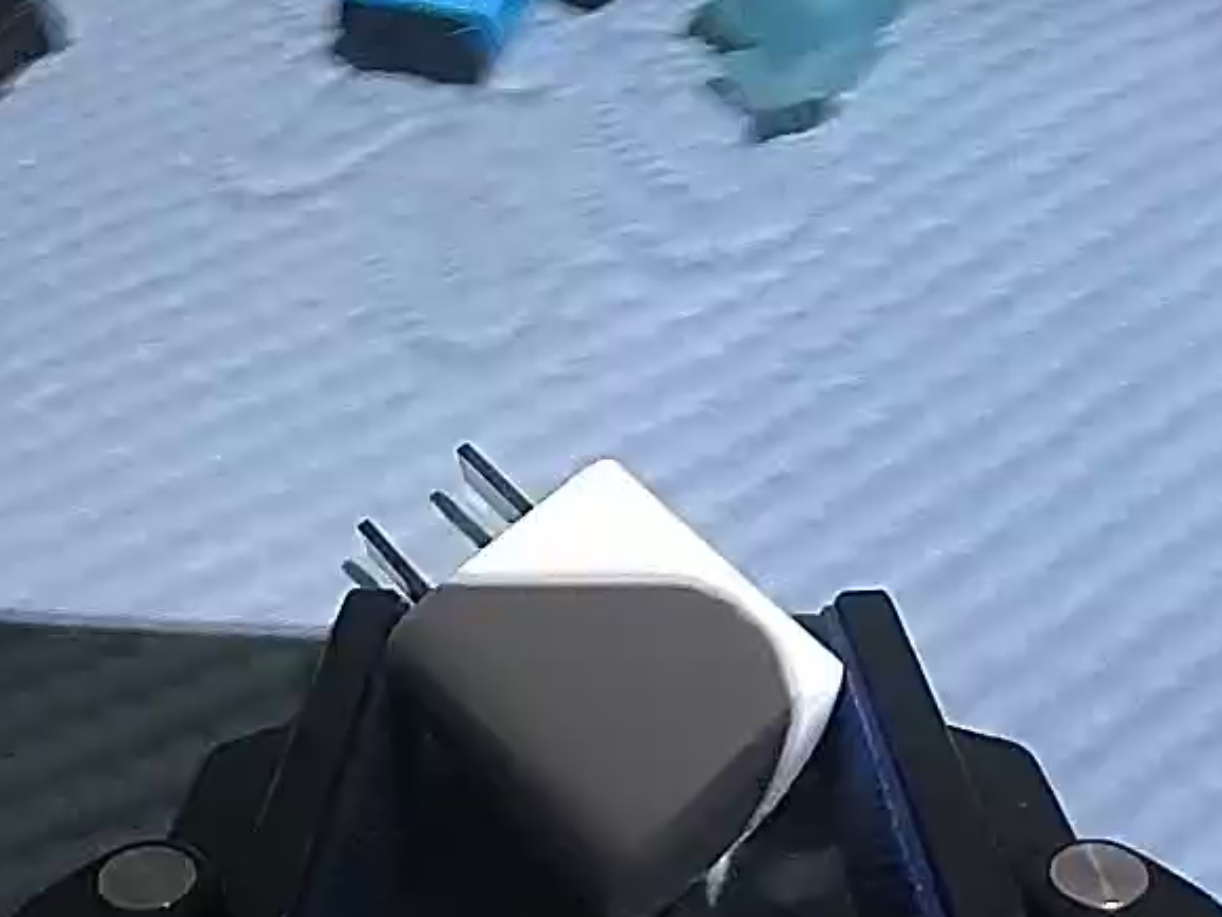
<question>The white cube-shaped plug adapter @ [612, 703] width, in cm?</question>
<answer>Approximately 3.2 cm.</answer>
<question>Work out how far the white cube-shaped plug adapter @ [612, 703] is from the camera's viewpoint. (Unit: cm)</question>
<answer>Approximately 9.9 cm.</answer>
